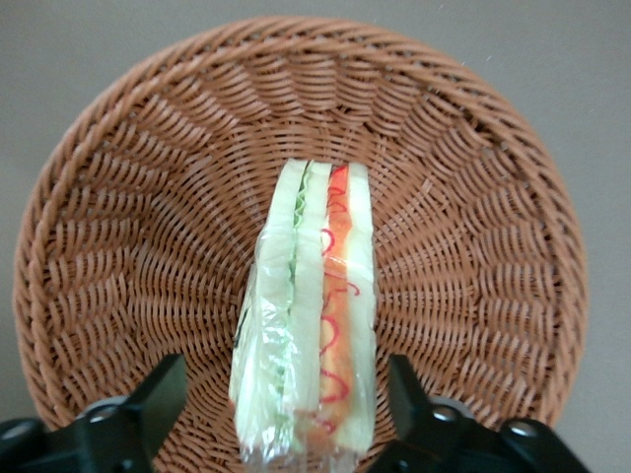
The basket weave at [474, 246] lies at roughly 23.4 cm from the camera.
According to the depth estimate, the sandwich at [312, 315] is 14.7 cm from the camera.
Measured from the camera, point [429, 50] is 18.0 cm away.
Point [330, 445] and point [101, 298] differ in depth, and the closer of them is point [330, 445].
